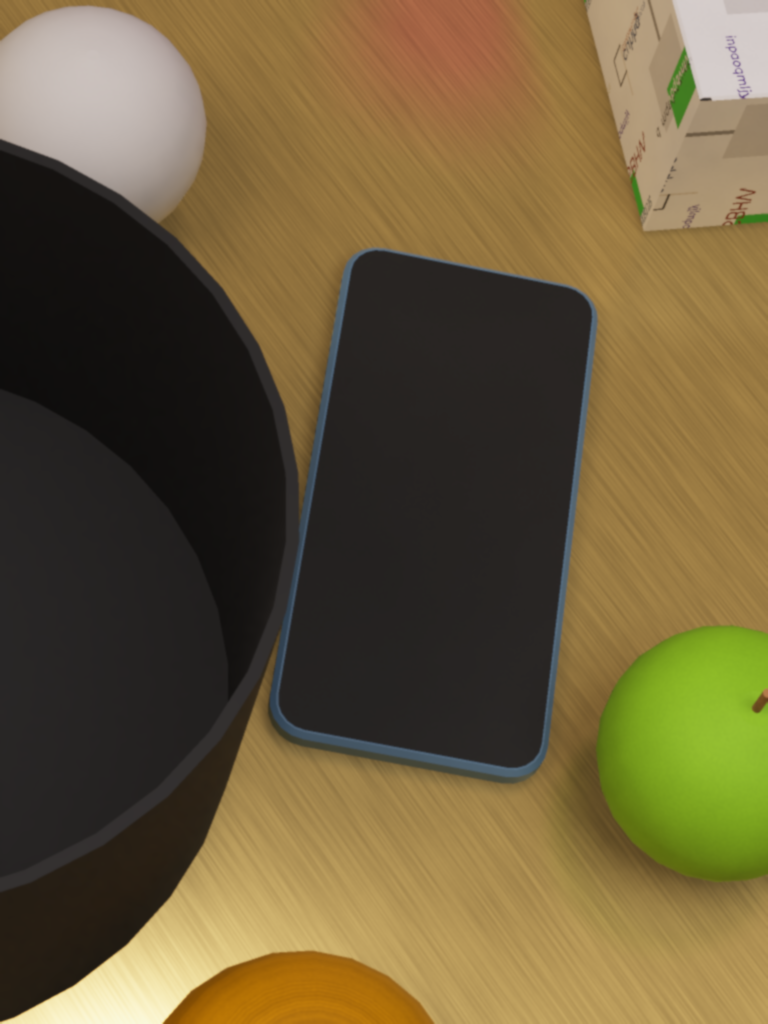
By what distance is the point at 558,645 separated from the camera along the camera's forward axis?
700mm

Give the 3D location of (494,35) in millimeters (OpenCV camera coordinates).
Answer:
(34, -148, 799)

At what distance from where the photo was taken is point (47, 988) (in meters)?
0.631

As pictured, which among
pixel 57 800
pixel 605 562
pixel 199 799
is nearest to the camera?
pixel 199 799

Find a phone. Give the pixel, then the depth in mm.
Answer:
(438, 519), 711 mm

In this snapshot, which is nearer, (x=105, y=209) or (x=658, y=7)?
(x=105, y=209)

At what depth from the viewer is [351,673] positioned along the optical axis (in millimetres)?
686

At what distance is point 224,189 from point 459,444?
109 millimetres

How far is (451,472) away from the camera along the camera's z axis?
718 mm

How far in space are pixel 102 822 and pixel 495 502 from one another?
0.143 metres

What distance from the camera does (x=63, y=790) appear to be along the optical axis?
66.4 cm

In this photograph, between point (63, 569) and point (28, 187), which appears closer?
point (28, 187)

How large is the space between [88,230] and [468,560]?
148 mm

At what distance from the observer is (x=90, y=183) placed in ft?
2.022

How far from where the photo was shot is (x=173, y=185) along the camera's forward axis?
0.710m

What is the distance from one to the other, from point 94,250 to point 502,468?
14.5cm

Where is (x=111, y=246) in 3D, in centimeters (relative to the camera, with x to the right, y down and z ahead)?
(-6.7, -6.5, 63.0)

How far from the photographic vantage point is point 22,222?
0.640m
